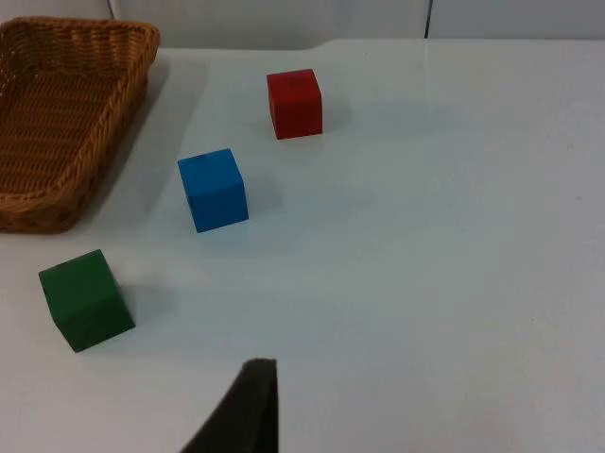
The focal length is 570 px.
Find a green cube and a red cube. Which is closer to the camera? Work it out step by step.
Green cube: pixel (86, 300), depth ≈ 42.6 cm
Red cube: pixel (295, 105), depth ≈ 57.9 cm
Depths: 42.6 < 57.9
Closer: green cube
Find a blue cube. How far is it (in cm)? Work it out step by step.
Location: (213, 189)
Edge pixels: (205, 154), (224, 226)
Span in pixels = √((224 − 205)² + (226 − 154)²) = 74 px
Actual span ≈ 6.8 cm
Distance = focal length × actual span / span in pixels = 570 × 6.8 / 74 = 52.4 cm
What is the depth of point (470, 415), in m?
0.407
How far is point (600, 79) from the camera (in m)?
0.659
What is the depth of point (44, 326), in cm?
46.8
